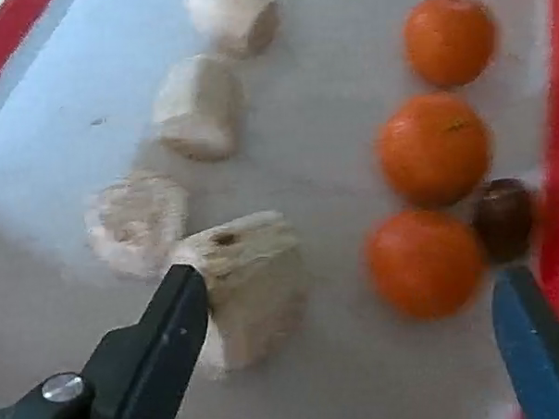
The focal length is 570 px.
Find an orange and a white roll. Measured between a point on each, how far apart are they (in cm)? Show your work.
Orange: pixel (451, 30), depth ~ 19.3 cm
White roll: pixel (229, 12), depth ~ 19.0 cm
Offset in the image plane ~ 7.6 cm
Depth offset = 19.3 - 19.0 = 0.3 cm
Total distance = sqrt(offset in the image plane**2 + depth offset**2) = sqrt(7.6**2 + 0.3**2) = 7.6 cm
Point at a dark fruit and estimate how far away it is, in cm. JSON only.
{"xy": [503, 213], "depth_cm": 16.2}
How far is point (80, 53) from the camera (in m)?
0.195
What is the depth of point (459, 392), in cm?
15.1
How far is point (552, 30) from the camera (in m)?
0.228
